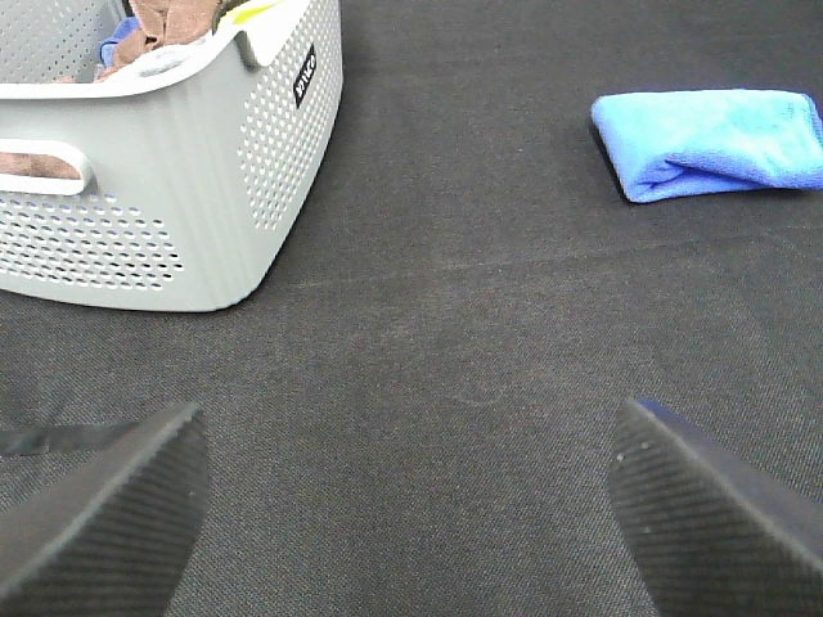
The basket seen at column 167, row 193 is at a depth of 360 mm.
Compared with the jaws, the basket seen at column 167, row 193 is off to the left.
